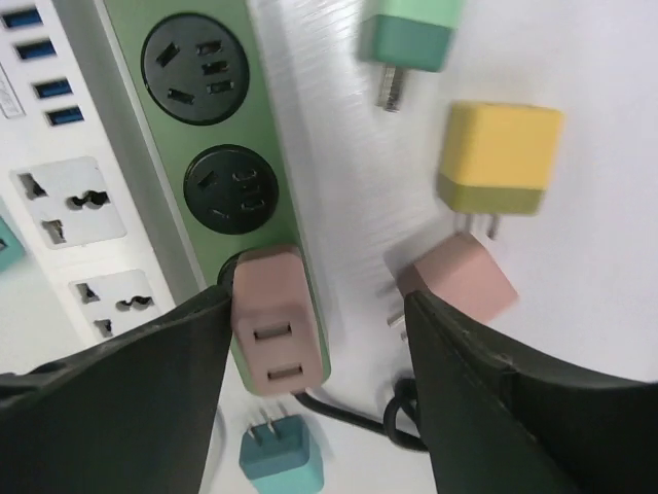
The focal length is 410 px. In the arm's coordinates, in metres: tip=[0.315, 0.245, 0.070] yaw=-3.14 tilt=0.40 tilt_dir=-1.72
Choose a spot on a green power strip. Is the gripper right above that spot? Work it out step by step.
Green power strip: at (190, 50)
Spot straight below the gripper: (319, 294)
Offset right in the picture ≈ -0.043 m
Offset up in the picture ≈ 0.080 m
Picture right, in the arm's axes = (cos(yaw), sin(yaw)) = (cos(-3.14), sin(-3.14)) = (-1.000, -0.002)
Picture up, in the arm's axes = (-sin(yaw), cos(yaw)) = (0.002, -1.000)
Move = offset right × picture right + offset up × picture up = -0.043 × (-1.000, -0.002) + 0.080 × (0.002, -1.000) = (0.043, -0.080) m
Target = tip + move = (0.315, 0.245) + (0.043, -0.080) = (0.358, 0.165) m
Distance to move = √(0.043² + (-0.080)²) = 0.091 m
Lined up (within 0.02 m)? 0.091 ≥ 0.02, so no
